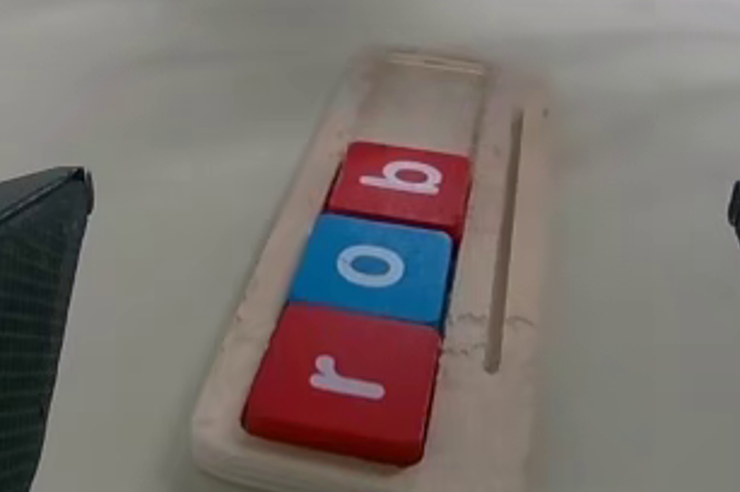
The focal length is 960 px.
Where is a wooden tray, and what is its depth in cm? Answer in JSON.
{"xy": [490, 285], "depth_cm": 22.9}
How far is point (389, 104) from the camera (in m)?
0.304
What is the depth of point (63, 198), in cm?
9.5
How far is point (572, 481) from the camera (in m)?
0.192
